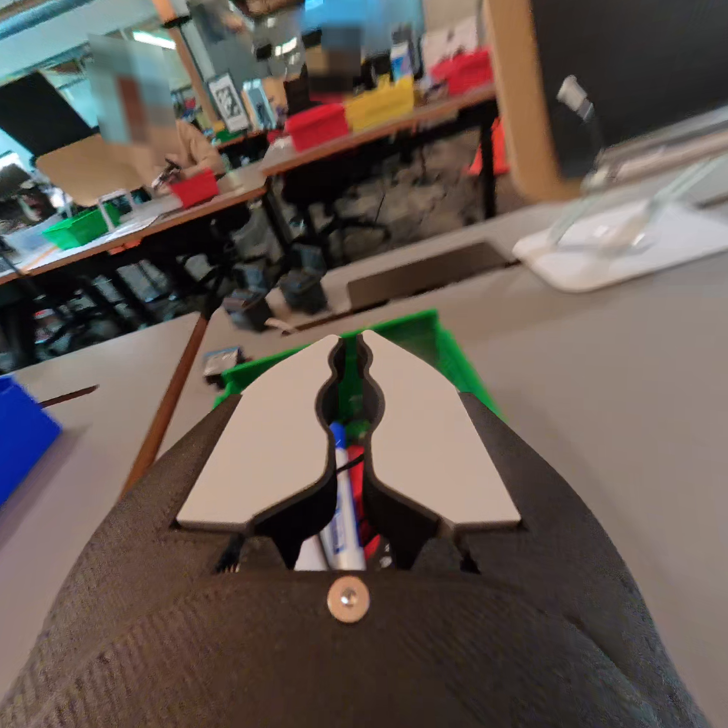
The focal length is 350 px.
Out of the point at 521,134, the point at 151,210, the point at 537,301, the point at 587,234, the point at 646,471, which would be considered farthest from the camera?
the point at 151,210

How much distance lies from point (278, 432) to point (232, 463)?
1.2 cm

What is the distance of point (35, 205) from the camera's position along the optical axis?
6.559 feet

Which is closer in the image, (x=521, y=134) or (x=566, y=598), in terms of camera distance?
(x=566, y=598)

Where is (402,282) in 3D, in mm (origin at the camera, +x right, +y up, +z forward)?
(63, 132, 568)

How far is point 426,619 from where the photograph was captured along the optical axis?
48mm

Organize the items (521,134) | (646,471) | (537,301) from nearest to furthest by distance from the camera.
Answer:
(646,471) < (521,134) < (537,301)

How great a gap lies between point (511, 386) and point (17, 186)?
82.73 inches

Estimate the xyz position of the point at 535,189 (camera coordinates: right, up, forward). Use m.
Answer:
(0.172, 0.175, 0.353)

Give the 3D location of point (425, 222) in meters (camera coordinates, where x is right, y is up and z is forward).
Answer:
(0.442, 1.023, 2.525)

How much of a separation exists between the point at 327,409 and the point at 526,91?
0.39m

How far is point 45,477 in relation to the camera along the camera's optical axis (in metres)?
0.45

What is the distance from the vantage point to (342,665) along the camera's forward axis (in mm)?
44

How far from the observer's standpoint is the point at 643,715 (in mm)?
41

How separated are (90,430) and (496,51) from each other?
0.67m

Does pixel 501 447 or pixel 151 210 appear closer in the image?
pixel 501 447

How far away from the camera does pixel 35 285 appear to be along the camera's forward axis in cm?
159.8

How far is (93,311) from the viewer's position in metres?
2.43

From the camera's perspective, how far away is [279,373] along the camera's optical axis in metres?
0.10

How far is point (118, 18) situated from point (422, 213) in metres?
5.87

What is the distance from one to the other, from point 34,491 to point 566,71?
746 mm

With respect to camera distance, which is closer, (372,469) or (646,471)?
(372,469)

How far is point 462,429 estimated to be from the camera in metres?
0.09
